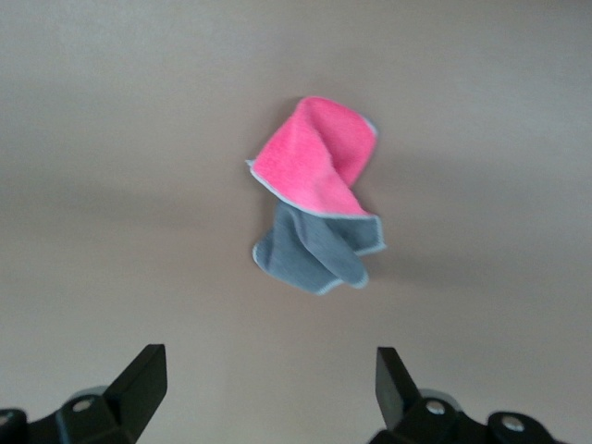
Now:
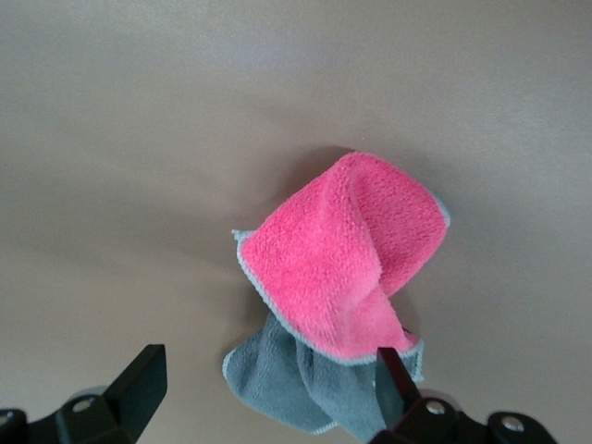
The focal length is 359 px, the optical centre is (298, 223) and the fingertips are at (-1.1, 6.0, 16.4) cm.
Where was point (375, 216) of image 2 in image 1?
[327, 133]
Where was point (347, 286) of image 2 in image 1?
[312, 166]
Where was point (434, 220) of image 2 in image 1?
[365, 131]
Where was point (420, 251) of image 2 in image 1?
[361, 152]
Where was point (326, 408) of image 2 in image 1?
[317, 252]
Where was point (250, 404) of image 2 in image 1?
[274, 274]
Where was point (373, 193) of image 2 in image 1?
[323, 119]
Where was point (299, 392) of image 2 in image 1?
[303, 261]
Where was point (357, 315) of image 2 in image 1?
[323, 188]
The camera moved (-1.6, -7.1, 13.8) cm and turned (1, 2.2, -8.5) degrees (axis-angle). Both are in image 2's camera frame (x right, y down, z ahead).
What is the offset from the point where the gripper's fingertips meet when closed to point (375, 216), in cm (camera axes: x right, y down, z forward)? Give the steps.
Match in image 1: (327, 133)
Lens distortion: small
Corrected for the turn = (327, 133) rotated by (-1, -2.2, 8.5) degrees = (326, 144)
Disparity in y = 144 − 216 = -72 px
Pixels from centre = 144 − 223 = -79 px
Depth = (focal length × move down − pixels from centre × move ahead) / disparity = (359 × (-7.1) − (-79) × 13.8) / (-72) = (-2548.9 − (-1090.2)) / (-72) = -1458.7 / (-72) = 20.3 cm
Right of the camera = (x − centre x) × depth / focal length = (375 − 298) × 20.3 / 359 = 4.4 cm
Down from the camera = (y − centre y) × depth / focal length = (216 − 223) × 20.3 / 359 = -0.4 cm
From the fingertips = (right, down, depth) − fingertips = (4.4, -0.4, 20.3) − (-1.1, 6.0, 16.4) = (5.5, -6.4, 3.9) cm
Would the fingertips close on that exact spot? no
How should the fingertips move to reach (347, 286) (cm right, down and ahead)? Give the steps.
Match in image 1: (312, 166)
Lens distortion: small
Corrected for the turn = (312, 166) rotated by (-1, -2.2, 8.5) degrees = (306, 174)
Disparity in y = 174 − 286 = -112 px
Pixels from centre = 174 − 223 = -49 px
Depth = (focal length × move down − pixels from centre × move ahead) / disparity = (359 × (-7.1) − (-49) × 13.8) / (-112) = (-2548.9 − (-676.2)) / (-112) = -1872.7 / (-112) = 16.7 cm
Right of the camera = (x − centre x) × depth / focal length = (347 − 298) × 16.7 / 359 = 2.3 cm
Down from the camera = (y − centre y) × depth / focal length = (286 − 223) × 16.7 / 359 = 2.9 cm
From the fingertips = (right, down, depth) − fingertips = (2.3, 2.9, 16.7) − (-1.1, 6.0, 16.4) = (3.4, -3.1, 0.3) cm
Would the fingertips close on that exact spot? no
